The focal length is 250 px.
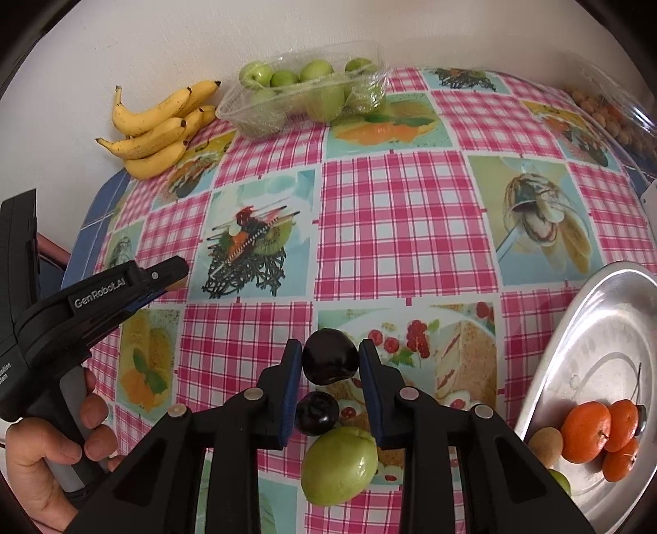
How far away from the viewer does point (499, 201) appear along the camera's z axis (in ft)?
0.50

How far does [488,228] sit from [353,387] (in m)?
0.14

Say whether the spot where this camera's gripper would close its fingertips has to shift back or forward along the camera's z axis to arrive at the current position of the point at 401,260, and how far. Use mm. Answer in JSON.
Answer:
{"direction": "forward", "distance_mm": 32}

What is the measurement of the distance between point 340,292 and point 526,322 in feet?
0.42

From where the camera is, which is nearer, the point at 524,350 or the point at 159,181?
the point at 524,350

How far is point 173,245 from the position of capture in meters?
0.23

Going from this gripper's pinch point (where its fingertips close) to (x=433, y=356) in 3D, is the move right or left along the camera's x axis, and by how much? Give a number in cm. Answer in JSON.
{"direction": "right", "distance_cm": 6.2}

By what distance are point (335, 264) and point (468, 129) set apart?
0.607 feet

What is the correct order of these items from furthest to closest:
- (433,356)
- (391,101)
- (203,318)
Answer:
(391,101), (203,318), (433,356)

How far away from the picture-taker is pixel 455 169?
17.0cm

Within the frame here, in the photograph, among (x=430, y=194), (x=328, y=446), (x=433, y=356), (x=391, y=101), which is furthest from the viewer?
(x=391, y=101)

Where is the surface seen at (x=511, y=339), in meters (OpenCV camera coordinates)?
(0.115, 0.035, 0.123)

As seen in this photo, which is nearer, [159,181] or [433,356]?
[433,356]

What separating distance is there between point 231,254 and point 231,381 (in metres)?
0.10

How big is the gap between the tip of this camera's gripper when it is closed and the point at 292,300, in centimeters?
5.5

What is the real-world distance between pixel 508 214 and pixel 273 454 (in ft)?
0.79

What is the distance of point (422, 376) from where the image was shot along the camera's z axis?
5.26 inches

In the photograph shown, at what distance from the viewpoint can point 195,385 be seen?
0.17 m

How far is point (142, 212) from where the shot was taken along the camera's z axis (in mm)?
283

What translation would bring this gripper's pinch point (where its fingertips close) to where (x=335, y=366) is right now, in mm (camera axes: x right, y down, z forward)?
(3, 4, -13)

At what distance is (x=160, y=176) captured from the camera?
0.31 meters

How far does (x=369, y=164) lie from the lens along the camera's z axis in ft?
0.63

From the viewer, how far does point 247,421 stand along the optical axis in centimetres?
6.6

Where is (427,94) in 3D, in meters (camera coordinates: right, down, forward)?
(0.115, -0.216, 0.213)

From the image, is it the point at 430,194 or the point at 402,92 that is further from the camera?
the point at 402,92

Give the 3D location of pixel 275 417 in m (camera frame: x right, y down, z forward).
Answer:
(-0.017, 0.043, 0.072)

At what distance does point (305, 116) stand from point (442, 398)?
0.27 m
